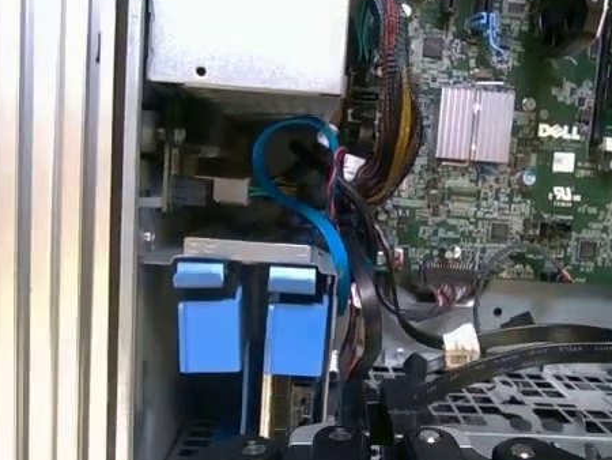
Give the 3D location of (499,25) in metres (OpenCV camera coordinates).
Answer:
(0.113, -0.119, 0.308)

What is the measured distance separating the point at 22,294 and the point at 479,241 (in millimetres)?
289

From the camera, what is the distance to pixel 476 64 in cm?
31.1

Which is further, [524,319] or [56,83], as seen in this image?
[56,83]

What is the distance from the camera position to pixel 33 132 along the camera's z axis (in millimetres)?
337

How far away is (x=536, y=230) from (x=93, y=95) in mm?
285

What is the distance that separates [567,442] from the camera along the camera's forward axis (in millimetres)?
254

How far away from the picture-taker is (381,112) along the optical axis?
246mm

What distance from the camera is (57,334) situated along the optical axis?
35.2 centimetres

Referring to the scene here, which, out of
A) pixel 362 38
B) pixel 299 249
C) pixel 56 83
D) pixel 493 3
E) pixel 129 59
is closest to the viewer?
pixel 129 59

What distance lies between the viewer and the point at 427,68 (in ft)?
1.022

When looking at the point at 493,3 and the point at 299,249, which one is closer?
the point at 299,249

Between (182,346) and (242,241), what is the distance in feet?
0.139

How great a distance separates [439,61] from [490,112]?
42mm

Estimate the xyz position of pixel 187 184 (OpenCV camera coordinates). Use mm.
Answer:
(-44, -17, 201)

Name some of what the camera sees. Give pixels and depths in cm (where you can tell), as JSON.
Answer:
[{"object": "green board", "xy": [533, 106], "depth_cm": 31.2}, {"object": "blue cable", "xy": [259, 159]}]

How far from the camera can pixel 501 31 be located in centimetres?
30.8

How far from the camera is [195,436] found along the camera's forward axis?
0.929 ft
